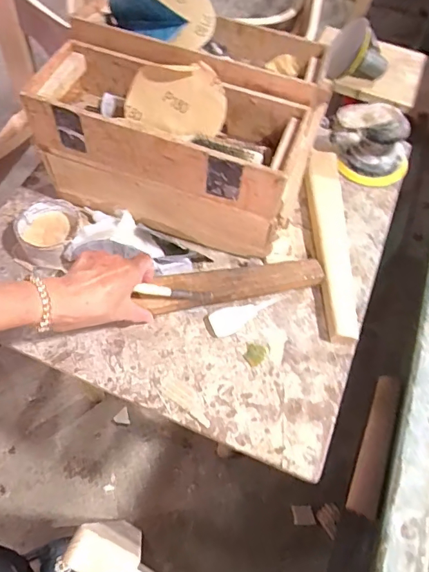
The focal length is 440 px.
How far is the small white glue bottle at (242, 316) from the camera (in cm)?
55.9
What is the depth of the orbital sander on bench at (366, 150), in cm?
66.9
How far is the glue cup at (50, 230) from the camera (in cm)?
58.7
